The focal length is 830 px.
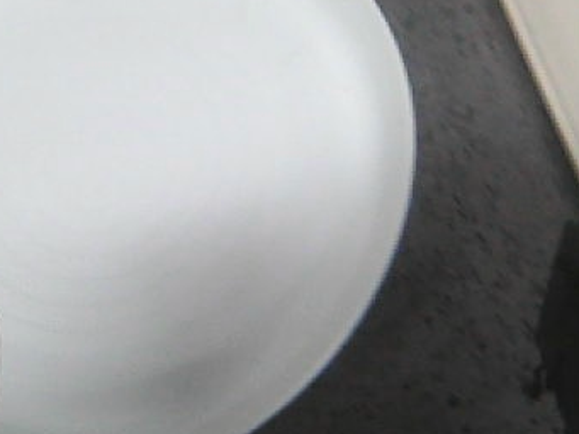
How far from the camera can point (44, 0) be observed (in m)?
0.27

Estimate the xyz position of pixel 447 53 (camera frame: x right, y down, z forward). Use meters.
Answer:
(0.049, -0.050, 0.253)

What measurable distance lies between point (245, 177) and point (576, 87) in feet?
0.33

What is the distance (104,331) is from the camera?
23.6 cm

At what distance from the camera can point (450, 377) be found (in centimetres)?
22.8

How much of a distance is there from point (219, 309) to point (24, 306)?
0.06m

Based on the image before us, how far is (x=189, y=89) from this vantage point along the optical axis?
25.4 centimetres

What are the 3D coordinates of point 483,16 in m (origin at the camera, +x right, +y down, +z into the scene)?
(0.061, -0.063, 0.256)

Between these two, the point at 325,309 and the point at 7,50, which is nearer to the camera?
the point at 325,309

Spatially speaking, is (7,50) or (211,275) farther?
(7,50)

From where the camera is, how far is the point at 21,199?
0.815 feet

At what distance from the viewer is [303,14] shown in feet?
0.83

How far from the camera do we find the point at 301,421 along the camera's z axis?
0.747 feet

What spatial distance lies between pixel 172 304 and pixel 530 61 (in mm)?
124

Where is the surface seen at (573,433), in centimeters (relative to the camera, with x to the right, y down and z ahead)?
(3.3, 2.5, 10.2)

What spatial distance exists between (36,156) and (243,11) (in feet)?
0.26

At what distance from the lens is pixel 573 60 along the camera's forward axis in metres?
0.25

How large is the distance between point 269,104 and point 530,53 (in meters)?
0.08

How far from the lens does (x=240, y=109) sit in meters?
0.25
